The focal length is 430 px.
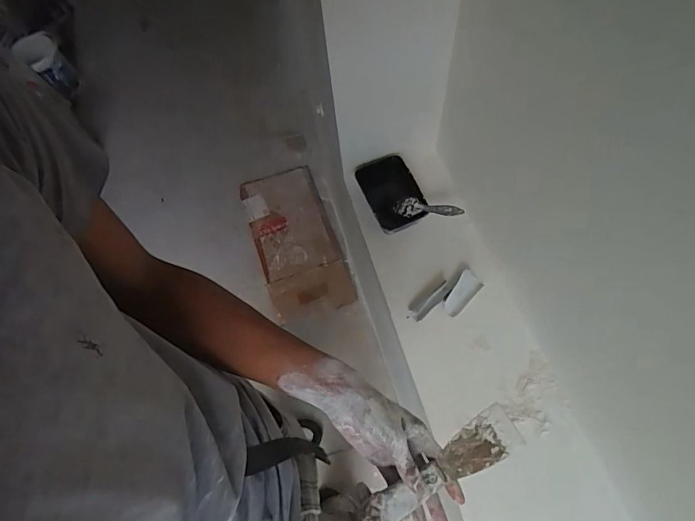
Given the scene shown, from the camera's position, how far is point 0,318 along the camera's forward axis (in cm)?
18.9

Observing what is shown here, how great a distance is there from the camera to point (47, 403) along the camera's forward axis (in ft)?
0.666

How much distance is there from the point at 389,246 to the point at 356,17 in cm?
45.3

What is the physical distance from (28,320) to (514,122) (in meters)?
0.879

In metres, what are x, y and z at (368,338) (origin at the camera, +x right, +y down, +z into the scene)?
(0.074, 0.269, 1.468)

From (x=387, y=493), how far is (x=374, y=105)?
771mm

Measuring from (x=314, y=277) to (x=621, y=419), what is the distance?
1.036 metres

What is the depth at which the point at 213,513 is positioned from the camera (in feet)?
1.147

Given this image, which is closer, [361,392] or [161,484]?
[161,484]

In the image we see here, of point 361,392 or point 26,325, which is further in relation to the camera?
point 361,392

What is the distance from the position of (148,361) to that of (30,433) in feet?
0.390

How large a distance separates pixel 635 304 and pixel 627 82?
0.439m

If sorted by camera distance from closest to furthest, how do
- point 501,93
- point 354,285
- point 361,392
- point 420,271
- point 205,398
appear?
point 205,398
point 361,392
point 501,93
point 420,271
point 354,285

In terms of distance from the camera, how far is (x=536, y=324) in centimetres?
88.1

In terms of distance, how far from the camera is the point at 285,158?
1947 mm

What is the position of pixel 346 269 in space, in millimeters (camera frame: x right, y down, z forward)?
(-1, 31, 1573)

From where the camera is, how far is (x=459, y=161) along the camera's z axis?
100.1cm

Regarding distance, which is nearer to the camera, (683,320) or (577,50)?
(577,50)

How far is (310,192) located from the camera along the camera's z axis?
1.725 metres

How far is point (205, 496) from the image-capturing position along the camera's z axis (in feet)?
1.152

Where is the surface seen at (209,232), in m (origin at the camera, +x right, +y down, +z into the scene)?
(-0.544, -0.111, 1.708)

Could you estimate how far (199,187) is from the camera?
5.836ft

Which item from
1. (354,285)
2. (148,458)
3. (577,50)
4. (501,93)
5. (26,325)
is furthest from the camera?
(354,285)
